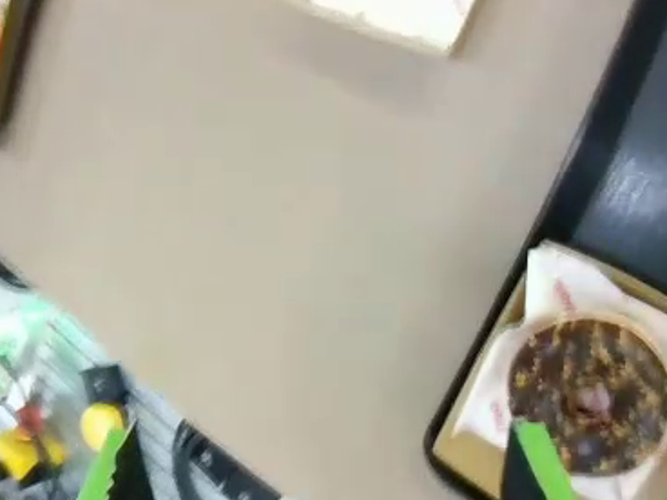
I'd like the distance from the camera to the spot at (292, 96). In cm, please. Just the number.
42.8

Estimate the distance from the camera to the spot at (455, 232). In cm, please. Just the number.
38.8

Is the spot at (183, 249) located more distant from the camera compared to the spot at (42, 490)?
no

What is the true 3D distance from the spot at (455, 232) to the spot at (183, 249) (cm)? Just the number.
21.3

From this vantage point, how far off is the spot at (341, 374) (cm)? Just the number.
43.7

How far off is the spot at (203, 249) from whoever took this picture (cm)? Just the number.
48.1

